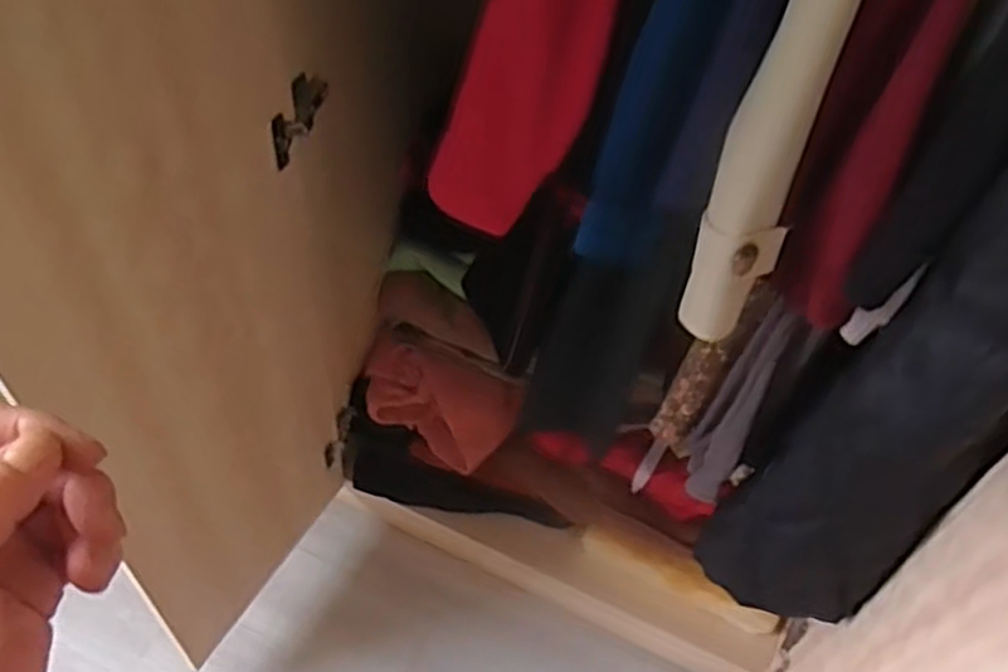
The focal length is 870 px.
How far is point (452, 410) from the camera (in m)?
1.307
